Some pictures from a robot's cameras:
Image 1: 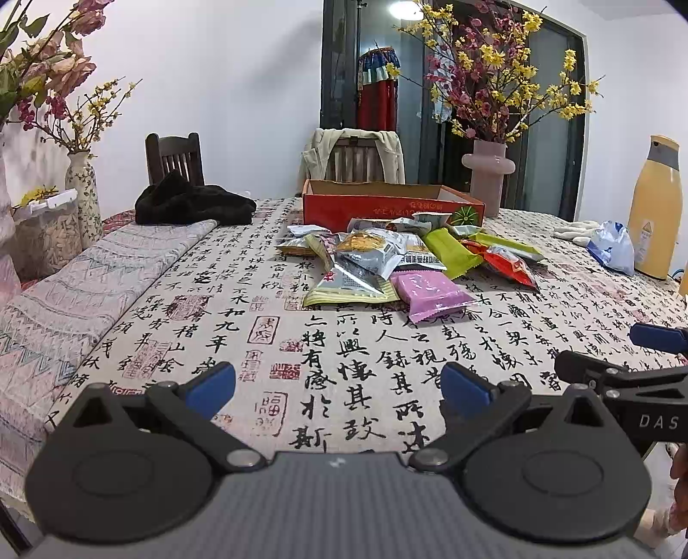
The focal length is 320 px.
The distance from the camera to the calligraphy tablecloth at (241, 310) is 12.2 inches.
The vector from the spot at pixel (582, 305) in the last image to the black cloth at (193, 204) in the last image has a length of 27.4 inches.
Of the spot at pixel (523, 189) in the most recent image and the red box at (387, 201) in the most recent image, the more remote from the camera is the spot at pixel (523, 189) in the most recent image.
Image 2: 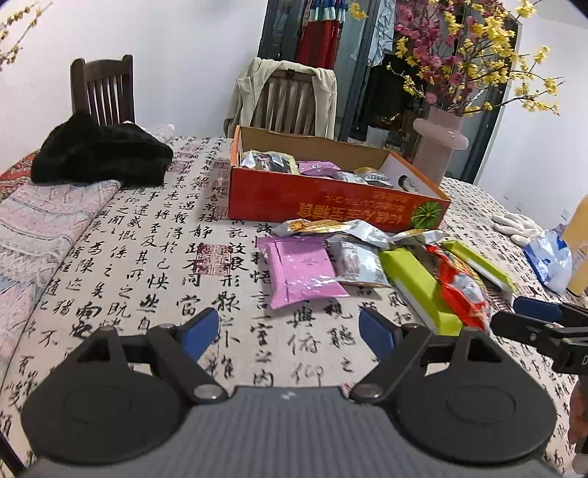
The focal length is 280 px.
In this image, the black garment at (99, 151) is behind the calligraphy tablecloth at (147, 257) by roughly 3.6 inches.
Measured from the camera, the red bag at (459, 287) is 10.1 inches away.
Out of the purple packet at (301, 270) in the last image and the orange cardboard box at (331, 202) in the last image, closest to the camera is the purple packet.
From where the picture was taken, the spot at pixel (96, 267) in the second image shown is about 9.1 inches away.
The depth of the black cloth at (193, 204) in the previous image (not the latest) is 23.4 inches.
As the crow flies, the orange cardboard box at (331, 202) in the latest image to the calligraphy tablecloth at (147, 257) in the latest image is 8.9 inches.
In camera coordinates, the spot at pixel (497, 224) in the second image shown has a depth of 20.2 inches.
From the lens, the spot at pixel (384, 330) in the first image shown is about 11.2 inches away.
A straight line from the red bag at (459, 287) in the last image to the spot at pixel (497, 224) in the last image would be 16.1 inches long.
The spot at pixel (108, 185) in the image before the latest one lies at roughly 26.9 inches from the camera.
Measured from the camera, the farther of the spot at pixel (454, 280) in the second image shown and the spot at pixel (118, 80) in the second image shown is the spot at pixel (118, 80) in the second image shown.
